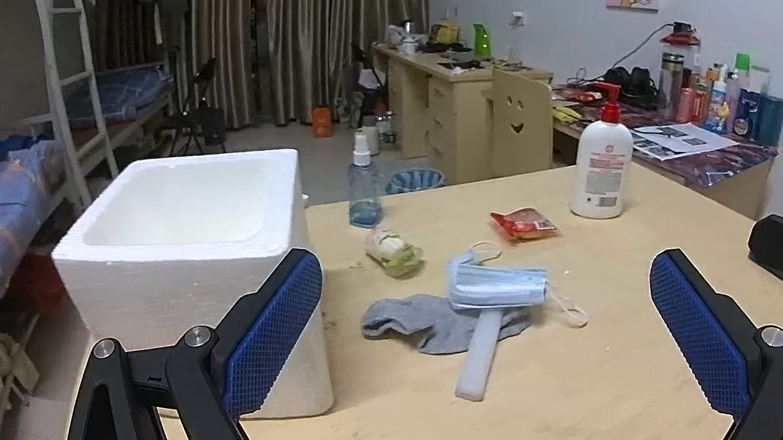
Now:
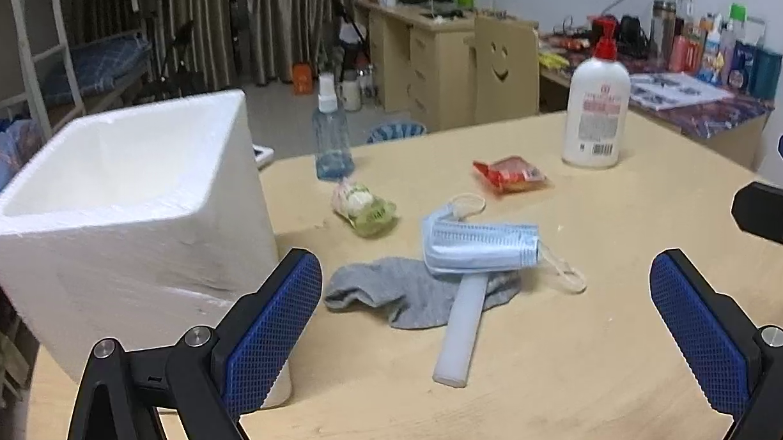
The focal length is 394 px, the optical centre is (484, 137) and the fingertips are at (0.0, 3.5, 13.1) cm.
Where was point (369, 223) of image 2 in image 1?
[400, 265]
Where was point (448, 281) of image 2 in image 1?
[469, 315]
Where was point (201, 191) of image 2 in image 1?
[281, 237]
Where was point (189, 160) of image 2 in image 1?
[256, 209]
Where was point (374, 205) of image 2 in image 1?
[405, 250]
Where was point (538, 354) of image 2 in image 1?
[544, 375]
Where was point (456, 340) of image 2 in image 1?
[474, 363]
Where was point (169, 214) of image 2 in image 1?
[254, 255]
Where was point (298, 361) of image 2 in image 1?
[339, 378]
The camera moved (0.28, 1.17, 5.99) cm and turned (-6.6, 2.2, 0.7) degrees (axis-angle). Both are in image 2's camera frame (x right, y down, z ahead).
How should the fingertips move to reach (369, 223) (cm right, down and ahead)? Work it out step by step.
Same point in image 1: (400, 265)
Lens distortion: small
Corrected for the turn = (400, 265) rotated by (6.6, -2.2, -0.7) degrees = (388, 218)
Disparity in x = 388 - 369 = 19 px
Pixels from centre = 388 - 484 = -96 px
Depth = (focal length × move right - pixels from centre × move ahead) / disparity = (394 × 0.28 - (-96) × 5.99) / 19 = (110.32 - (-575.04)) / 19 = 685.36 / 19 = 36.1 cm
Right of the camera ≈ -11.1 cm
Down from the camera ≈ 8.3 cm
From the fingertips = (right, down, depth) - fingertips = (-11.1, 8.3, 36.1) - (0.0, 3.5, 13.1) = (-11.1, 4.8, 23.0) cm
Would the fingertips close on that exact spot? no
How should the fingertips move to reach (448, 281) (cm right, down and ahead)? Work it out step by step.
Same point in image 1: (469, 315)
Lens distortion: too large to triangulate
Depth ≈ 31.2 cm
Right of the camera ≈ -3.0 cm
Down from the camera ≈ 12.0 cm
From the fingertips = (right, down, depth) - fingertips = (-3.0, 12.0, 31.2) - (0.0, 3.5, 13.1) = (-3.0, 8.5, 18.1) cm
Would the fingertips close on that exact spot? no
